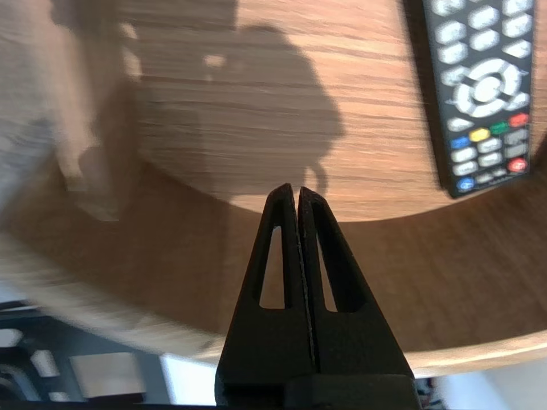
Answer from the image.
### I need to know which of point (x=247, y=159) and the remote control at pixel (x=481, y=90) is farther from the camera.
point (x=247, y=159)

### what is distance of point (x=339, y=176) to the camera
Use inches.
9.4 inches

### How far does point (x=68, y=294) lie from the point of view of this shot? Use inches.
5.4 inches

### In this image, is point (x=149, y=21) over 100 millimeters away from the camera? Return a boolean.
true

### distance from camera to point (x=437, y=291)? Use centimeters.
20.9 centimeters

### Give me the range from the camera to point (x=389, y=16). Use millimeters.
187 millimeters

